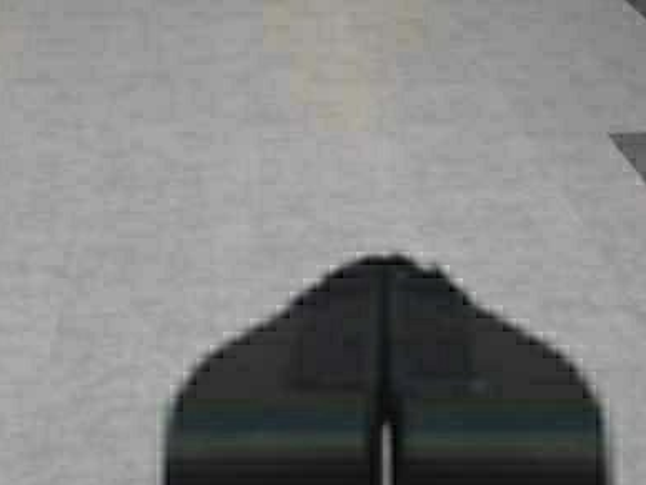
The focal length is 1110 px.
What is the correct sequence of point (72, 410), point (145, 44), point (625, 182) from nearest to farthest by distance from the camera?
point (72, 410), point (625, 182), point (145, 44)

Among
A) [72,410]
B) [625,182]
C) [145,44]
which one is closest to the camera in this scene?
[72,410]

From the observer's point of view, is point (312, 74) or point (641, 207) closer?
point (641, 207)

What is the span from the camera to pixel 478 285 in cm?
239.9

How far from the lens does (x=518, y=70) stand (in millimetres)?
3591

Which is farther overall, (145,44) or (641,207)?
(145,44)

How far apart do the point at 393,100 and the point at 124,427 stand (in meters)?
1.669

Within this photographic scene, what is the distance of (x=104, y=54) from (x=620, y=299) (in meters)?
2.220

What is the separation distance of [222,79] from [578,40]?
125.7 cm

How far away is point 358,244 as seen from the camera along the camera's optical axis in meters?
2.569

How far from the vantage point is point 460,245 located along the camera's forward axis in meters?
2.583

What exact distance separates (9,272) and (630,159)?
5.344 feet

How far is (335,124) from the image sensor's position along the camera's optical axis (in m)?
3.248

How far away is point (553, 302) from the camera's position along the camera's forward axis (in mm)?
2346

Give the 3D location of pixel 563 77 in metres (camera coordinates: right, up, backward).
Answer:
(0.777, 0.535, -3.533)

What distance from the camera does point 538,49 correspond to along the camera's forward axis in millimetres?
3783

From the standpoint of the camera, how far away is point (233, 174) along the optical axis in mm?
2978

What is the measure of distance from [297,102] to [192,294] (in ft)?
3.722

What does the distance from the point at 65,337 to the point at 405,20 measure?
87.66 inches

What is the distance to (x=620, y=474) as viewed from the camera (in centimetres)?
179.3

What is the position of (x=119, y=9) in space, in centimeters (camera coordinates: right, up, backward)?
(-79.2, 90.9, -436.2)

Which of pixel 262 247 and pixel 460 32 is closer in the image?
pixel 262 247

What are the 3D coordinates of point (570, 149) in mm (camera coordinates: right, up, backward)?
(686, 260, -3034)
